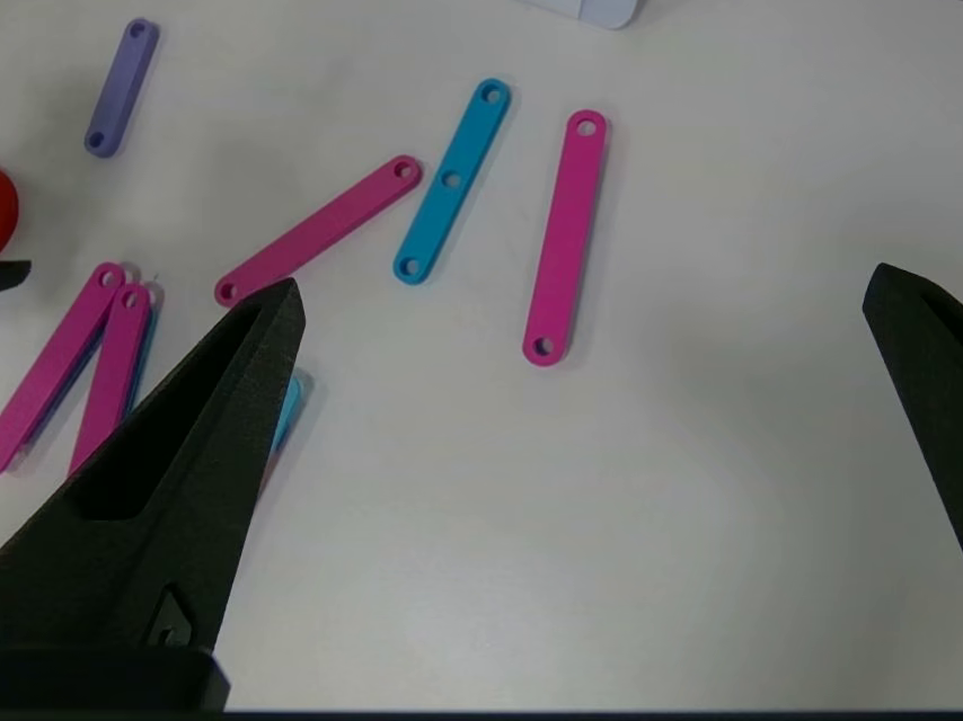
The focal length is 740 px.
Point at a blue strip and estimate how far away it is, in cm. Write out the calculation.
Location: (485, 110)
Edges: (404, 283), (500, 80)
Apparent size = √((500 - 404)² + (283 - 80)²) = 225 px
True size ≈ 12.0 cm
Depth = focal length × true size / apparent size = 740 × 12.0 / 225 = 39.5 cm
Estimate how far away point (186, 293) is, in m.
0.402
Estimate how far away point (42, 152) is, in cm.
43.8
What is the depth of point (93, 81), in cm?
44.3
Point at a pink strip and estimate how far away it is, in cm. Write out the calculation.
Location: (350, 210)
Edges: (219, 302), (417, 162)
Apparent size = √((417 - 219)² + (302 - 162)²) = 242 px
True size ≈ 13.1 cm
Depth = focal length × true size / apparent size = 740 × 13.1 / 242 = 40.1 cm
